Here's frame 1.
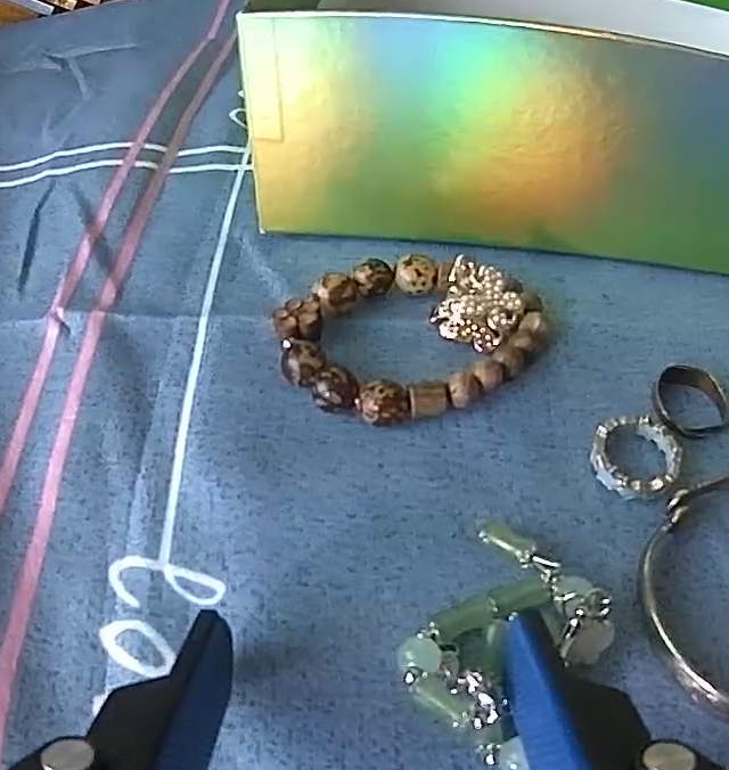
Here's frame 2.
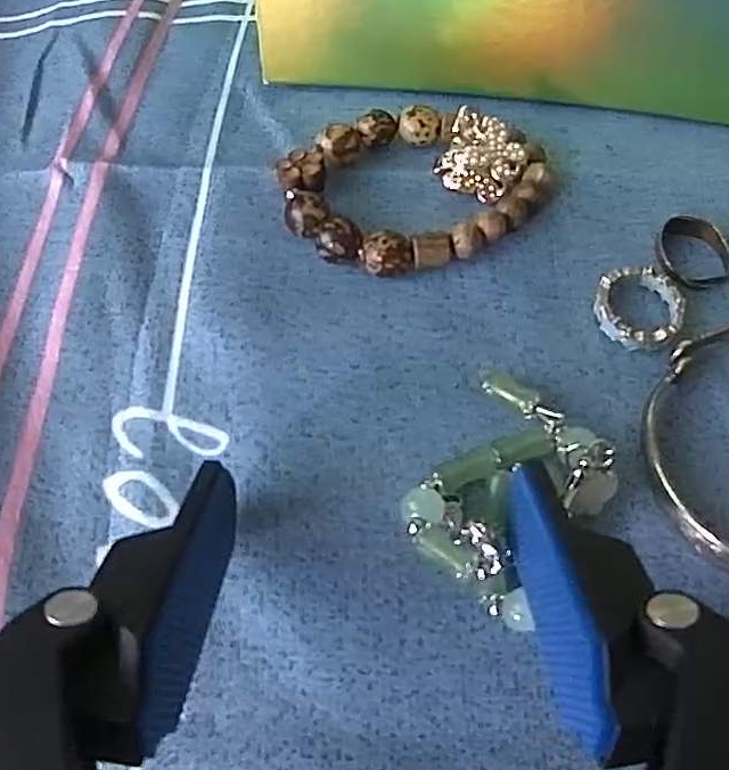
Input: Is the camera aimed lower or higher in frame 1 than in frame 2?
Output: higher
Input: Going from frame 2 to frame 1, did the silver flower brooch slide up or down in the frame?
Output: down
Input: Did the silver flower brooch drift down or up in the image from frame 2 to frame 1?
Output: down
